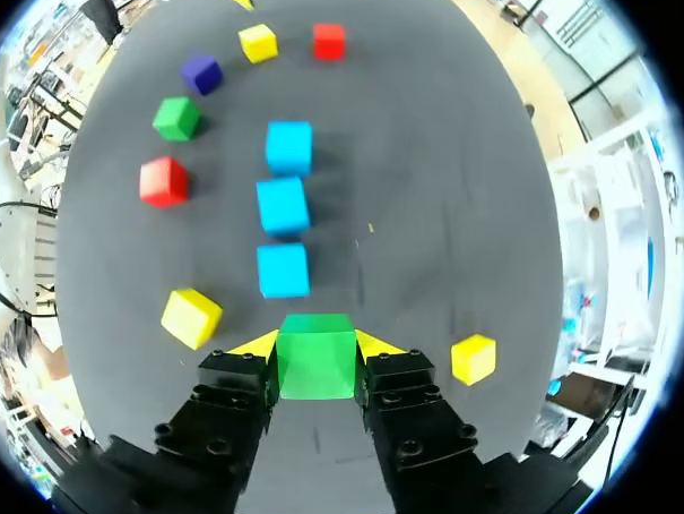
### From this vantage point, how far off is the green cube near (315, 354)?
A) 0.265 m
B) 0.047 m
C) 0.084 m
D) 0.149 m
C

### Who is nearer to the camera, the spot at pixel (508, 270) or the spot at pixel (208, 101)?
A) the spot at pixel (508, 270)
B) the spot at pixel (208, 101)
B

### For this image, determine the depth of the spot at pixel (430, 236).
A) 0.492 m
B) 0.194 m
C) 0.309 m
B

